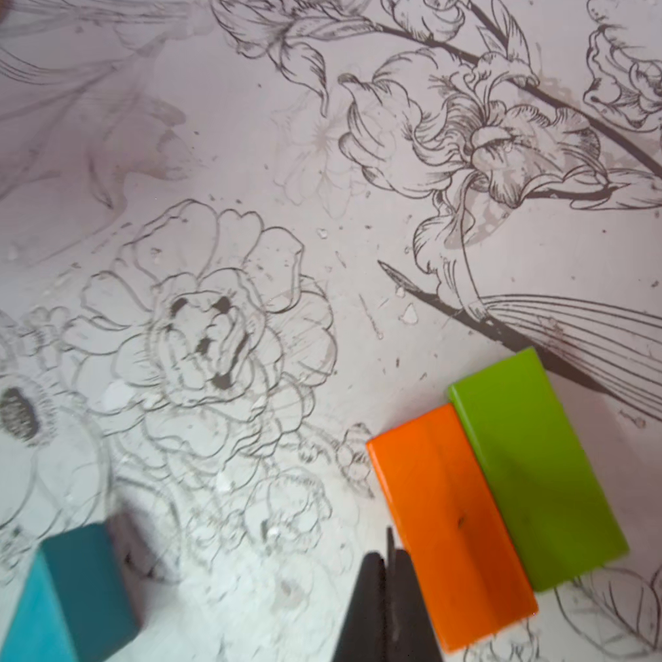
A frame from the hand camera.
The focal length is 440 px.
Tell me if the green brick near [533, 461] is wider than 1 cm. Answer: yep
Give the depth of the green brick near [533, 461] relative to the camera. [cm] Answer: 13
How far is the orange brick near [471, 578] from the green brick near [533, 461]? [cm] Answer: 4
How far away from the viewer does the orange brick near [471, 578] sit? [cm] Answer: 13
